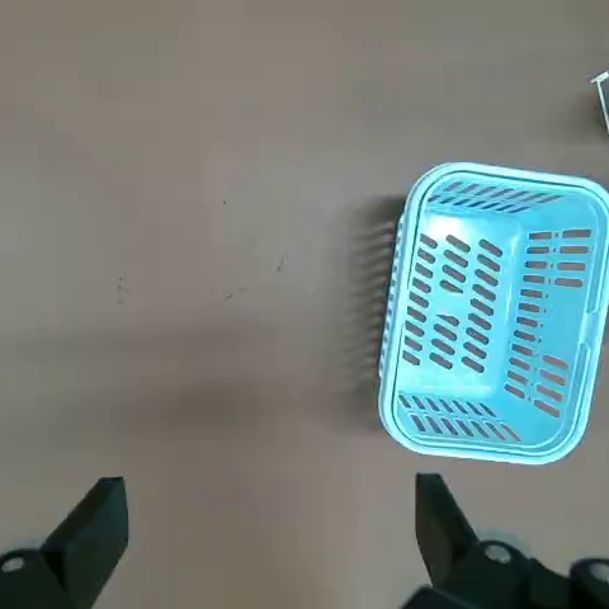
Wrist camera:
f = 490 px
How wide should I open the fingers to get around the blue basket, in cm? Just the number. 20.1
Camera-to-blue basket range, in cm? Just the number. 59.6
